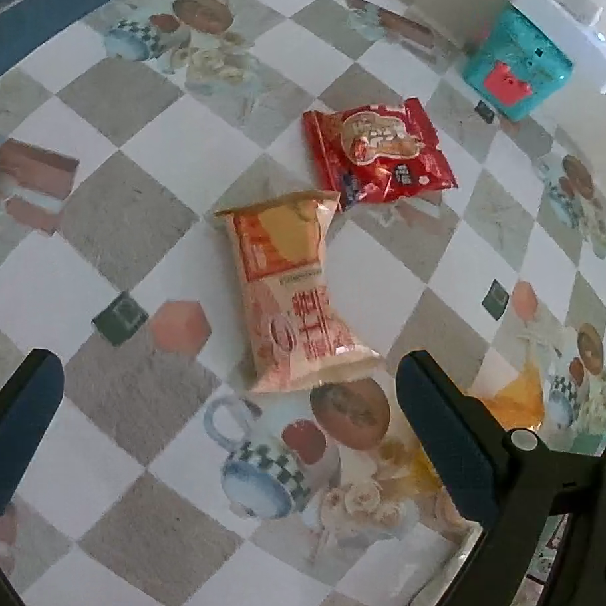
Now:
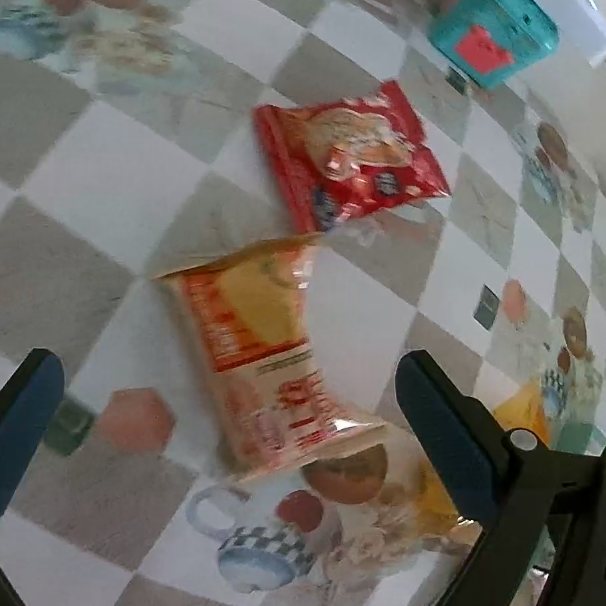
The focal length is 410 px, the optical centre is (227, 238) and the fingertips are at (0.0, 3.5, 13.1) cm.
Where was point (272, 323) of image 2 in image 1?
[294, 244]
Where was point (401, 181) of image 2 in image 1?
[414, 172]
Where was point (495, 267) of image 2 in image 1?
[506, 267]
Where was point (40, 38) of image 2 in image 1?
[145, 46]
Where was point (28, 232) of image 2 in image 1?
[121, 177]
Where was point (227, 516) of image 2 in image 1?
[239, 427]
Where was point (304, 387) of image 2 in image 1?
[314, 296]
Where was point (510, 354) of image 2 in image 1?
[517, 348]
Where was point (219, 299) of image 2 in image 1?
[257, 226]
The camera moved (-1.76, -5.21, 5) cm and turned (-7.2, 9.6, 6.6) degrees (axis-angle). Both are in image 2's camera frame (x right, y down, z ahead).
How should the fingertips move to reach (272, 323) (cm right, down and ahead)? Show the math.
In image 1: (294, 244)
Lens distortion: small
With the camera's turn undone = (294, 244) rotated by (7.2, -9.6, -6.6) degrees = (222, 189)
Disparity in y = 189 - 323 = -134 px
Pixels from centre = 189 - 238 = -49 px
Depth = (focal length * move down - pixels from centre * move ahead) / disparity = (410 * (-5.21) - (-49) * 5) / (-134) = (-2136.1 - (-245)) / (-134) = -1891.1 / (-134) = 14.1 cm
Right of the camera = (x - centre x) * depth / focal length = (272 - 227) * 14.1 / 410 = 1.5 cm
Down from the camera = (y - centre y) * depth / focal length = (323 - 238) * 14.1 / 410 = 2.9 cm
Offset = (right, down, depth) - fingertips = (1.5, 2.9, 14.1) - (0.0, 3.5, 13.1) = (1.5, -0.6, 1.0) cm
Between the fingers? maybe
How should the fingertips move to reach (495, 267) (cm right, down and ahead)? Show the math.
In image 1: (506, 267)
Lens distortion: too large to triangulate
Depth ≈ 22.7 cm
Right of the camera ≈ 17.6 cm
Down from the camera ≈ 1.9 cm
Offset = (right, down, depth) - fingertips = (17.6, 1.9, 22.7) - (0.0, 3.5, 13.1) = (17.6, -1.6, 9.6) cm
Between the fingers? no
